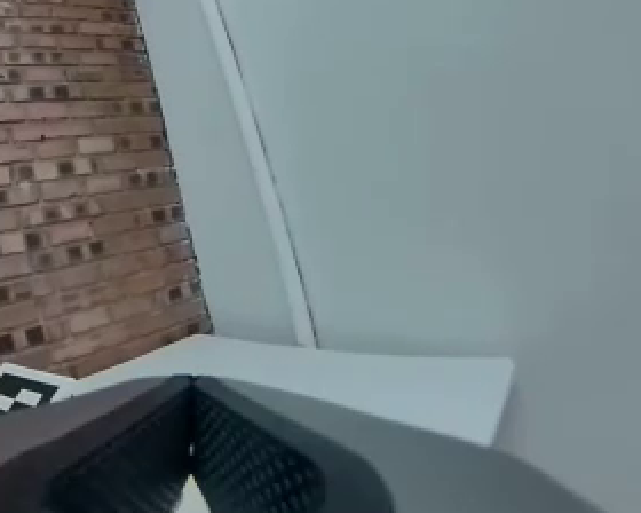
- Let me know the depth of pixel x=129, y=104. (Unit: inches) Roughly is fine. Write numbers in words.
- Thirty-four inches.
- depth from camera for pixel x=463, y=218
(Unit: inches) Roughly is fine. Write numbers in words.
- Twenty-one inches.
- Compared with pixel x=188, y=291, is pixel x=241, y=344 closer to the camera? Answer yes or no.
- Yes.
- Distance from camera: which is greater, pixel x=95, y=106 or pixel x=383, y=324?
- Pixel x=95, y=106.
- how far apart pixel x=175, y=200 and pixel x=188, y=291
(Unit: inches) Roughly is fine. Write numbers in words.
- Eleven inches.
